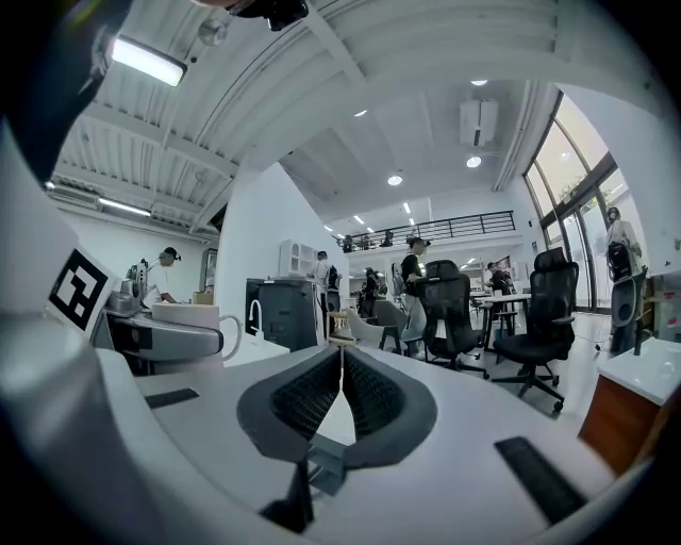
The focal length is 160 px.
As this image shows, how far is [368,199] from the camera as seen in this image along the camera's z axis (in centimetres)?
673.1

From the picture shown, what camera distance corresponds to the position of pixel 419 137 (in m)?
4.005

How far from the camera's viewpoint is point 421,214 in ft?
21.483

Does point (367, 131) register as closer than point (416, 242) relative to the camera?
No

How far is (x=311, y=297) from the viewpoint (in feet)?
5.577

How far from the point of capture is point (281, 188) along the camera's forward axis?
3.274 m

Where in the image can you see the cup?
(185, 315)

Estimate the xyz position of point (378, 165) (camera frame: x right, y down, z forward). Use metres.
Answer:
(1.396, -3.958, 5.502)

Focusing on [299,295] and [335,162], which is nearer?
[299,295]

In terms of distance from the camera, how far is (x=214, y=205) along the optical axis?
2352 mm

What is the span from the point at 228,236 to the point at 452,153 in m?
6.651

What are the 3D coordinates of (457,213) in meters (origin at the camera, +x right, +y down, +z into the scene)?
(4.410, -2.110, 5.235)

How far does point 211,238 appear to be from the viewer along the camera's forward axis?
12.048 feet

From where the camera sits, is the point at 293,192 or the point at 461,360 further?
the point at 293,192

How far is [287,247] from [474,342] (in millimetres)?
3038

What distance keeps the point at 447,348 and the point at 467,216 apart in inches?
225.24

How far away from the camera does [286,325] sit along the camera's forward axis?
1426 mm

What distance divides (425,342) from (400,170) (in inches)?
249.19
